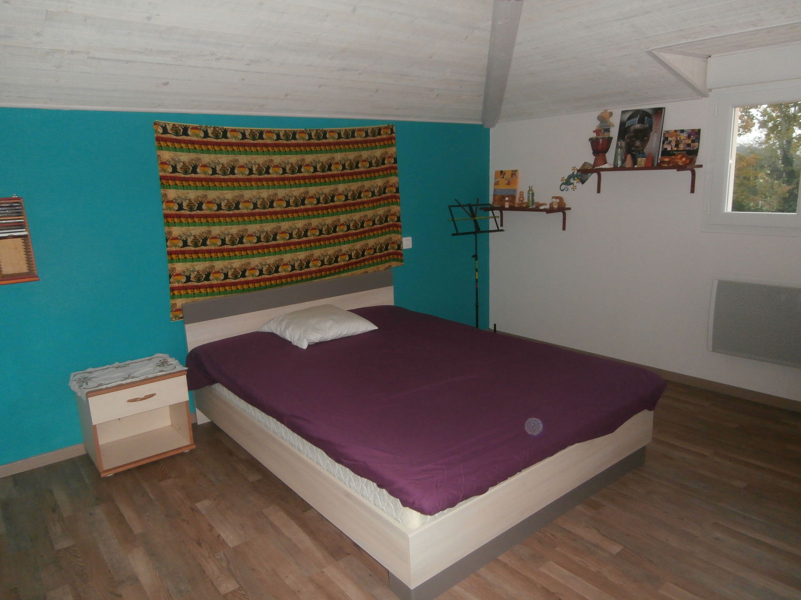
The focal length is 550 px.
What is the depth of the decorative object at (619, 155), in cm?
353.7
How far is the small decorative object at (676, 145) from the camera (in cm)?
332.1
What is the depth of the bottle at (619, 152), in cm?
353.7
